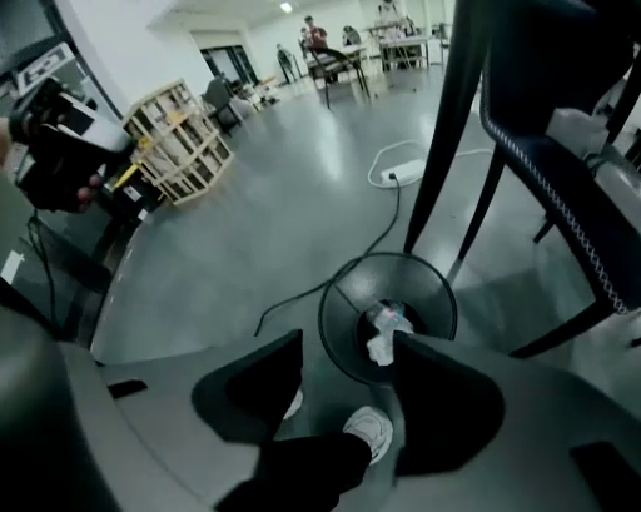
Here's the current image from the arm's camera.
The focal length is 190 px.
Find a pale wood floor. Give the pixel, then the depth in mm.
I can't see the pale wood floor here.
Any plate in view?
nope
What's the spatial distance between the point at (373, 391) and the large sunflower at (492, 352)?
This photo doesn't show any large sunflower.
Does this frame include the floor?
yep
